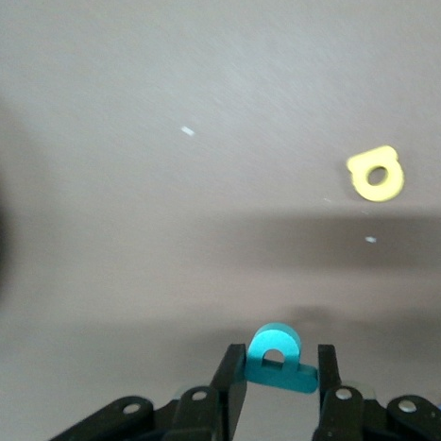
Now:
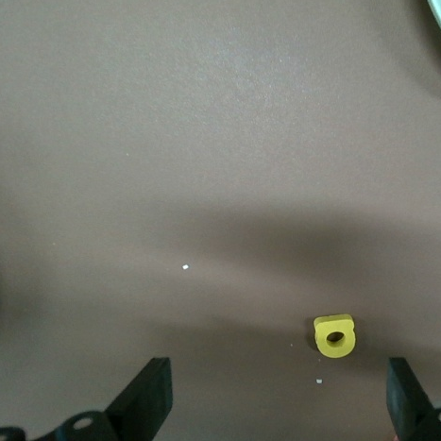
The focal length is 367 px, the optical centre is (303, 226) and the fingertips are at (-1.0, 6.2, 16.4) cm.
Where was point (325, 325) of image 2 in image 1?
[361, 159]
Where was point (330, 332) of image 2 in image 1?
[369, 168]
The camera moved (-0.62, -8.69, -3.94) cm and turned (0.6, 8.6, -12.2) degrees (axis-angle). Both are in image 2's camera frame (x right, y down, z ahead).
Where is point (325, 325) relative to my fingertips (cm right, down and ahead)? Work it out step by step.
In image 1: (361, 159)
Lens distortion: small
Corrected for the turn = (361, 159) rotated by (-0.6, -8.6, 12.2) degrees = (318, 172)
Parallax in y = 172 - 325 = -153 px
Pixels from centre = 172 - 226 = -54 px
Depth = (focal length × move down - pixels from centre × move ahead) / parallax = (367 × (-8.69) - (-54) × (-3.94)) / (-153) = (-3189.23 - 212.76) / (-153) = -3401.99 / (-153) = 22.2 cm
Right of the camera = (x - centre x) × depth / focal length = (325 - 303) × 22.2 / 367 = 1.3 cm
Down from the camera = (y - centre y) × depth / focal length = (325 - 226) × 22.2 / 367 = 6.0 cm
Offset = (right, down, depth) - fingertips = (1.3, 6.0, 22.2) - (-1.0, 6.2, 16.4) = (2.3, -0.2, 5.8) cm
If I closed now, would that point be between the fingertips? no
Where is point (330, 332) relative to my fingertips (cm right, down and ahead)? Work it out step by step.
In image 1: (369, 168)
Lens distortion: small
Corrected for the turn = (369, 168) rotated by (-0.6, -8.6, 12.2) degrees = (324, 182)
Parallax in y = 182 - 332 = -150 px
Pixels from centre = 182 - 226 = -44 px
Depth = (focal length × move down - pixels from centre × move ahead) / parallax = (367 × (-8.69) - (-44) × (-3.94)) / (-150) = (-3189.23 - 173.36) / (-150) = -3362.59 / (-150) = 22.4 cm
Right of the camera = (x - centre x) × depth / focal length = (330 - 303) × 22.4 / 367 = 1.6 cm
Down from the camera = (y - centre y) × depth / focal length = (332 - 226) × 22.4 / 367 = 6.5 cm
Offset = (right, down, depth) - fingertips = (1.6, 6.5, 22.4) - (-1.0, 6.2, 16.4) = (2.6, 0.3, 6.0) cm
If I closed now, would that point be between the fingertips? no
